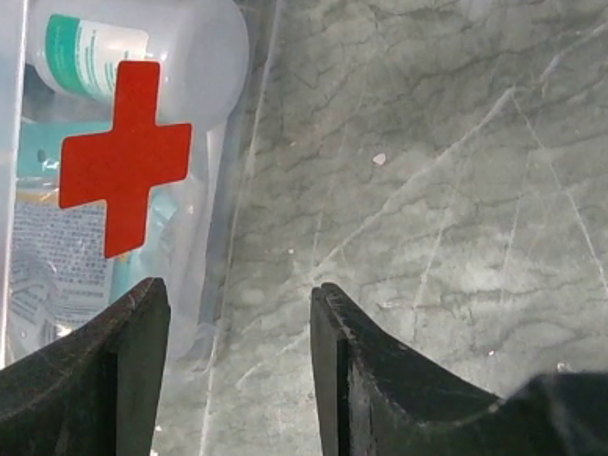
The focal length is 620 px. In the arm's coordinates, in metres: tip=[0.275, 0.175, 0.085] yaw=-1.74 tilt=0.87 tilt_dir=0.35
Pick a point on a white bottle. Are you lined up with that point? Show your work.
White bottle: pixel (88, 21)
Going straight down, the gripper lands at: (364, 239)
Error right in the picture ≈ -0.079 m
Error up in the picture ≈ 0.073 m
Picture right, in the arm's axes = (cos(yaw), sin(yaw)) = (cos(-1.74), sin(-1.74)) = (-0.168, -0.986)
Picture up, in the arm's axes = (-sin(yaw), cos(yaw)) = (0.986, -0.168)
Move = error right × picture right + error up × picture up = -0.079 × (-0.168, -0.986) + 0.073 × (0.986, -0.168) = (0.085, 0.066) m
Target = tip + move = (0.275, 0.175) + (0.085, 0.066) = (0.360, 0.241) m
Length of the move = √(0.085² + 0.066²) = 0.108 m
Lined up (within 0.02 m)? 0.108 ≥ 0.02, so no
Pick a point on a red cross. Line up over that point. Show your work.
Red cross: pixel (116, 165)
Going straight down, the gripper lands at: (364, 239)
Error right in the picture ≈ -0.048 m
Error up in the picture ≈ 0.028 m
Picture right, in the arm's axes = (cos(yaw), sin(yaw)) = (cos(-1.74), sin(-1.74)) = (-0.168, -0.986)
Picture up, in the arm's axes = (-sin(yaw), cos(yaw)) = (0.986, -0.168)
Move = error right × picture right + error up × picture up = -0.048 × (-0.168, -0.986) + 0.028 × (0.986, -0.168) = (0.036, 0.043) m
Target = tip + move = (0.275, 0.175) + (0.036, 0.043) = (0.311, 0.218) m
Length of the move = √(0.036² + 0.043²) = 0.056 m
Already lined up (within 0.02 m)? 0.056 ≥ 0.02, so no
